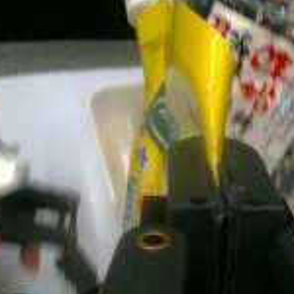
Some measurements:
In this image, the depth of the spot at pixel (120, 108) is roughly 38.4 cm.
From the camera's viewpoint, the closer of the spot at pixel (240, 50) and the spot at pixel (65, 79) is the spot at pixel (240, 50).
The estimated depth of the spot at pixel (220, 193) from the camera is 8.4 cm.
Of the spot at pixel (206, 14) and the spot at pixel (99, 196), nearest the camera position is the spot at pixel (206, 14).
From where the picture was taken, the spot at pixel (67, 87) is about 50.9 cm away.
The vector from the spot at pixel (65, 79) to the spot at pixel (67, 87) has a length of 1.6 cm.
A string stretched from the spot at pixel (206, 14) to the spot at pixel (99, 196) would measure 19.3 cm.
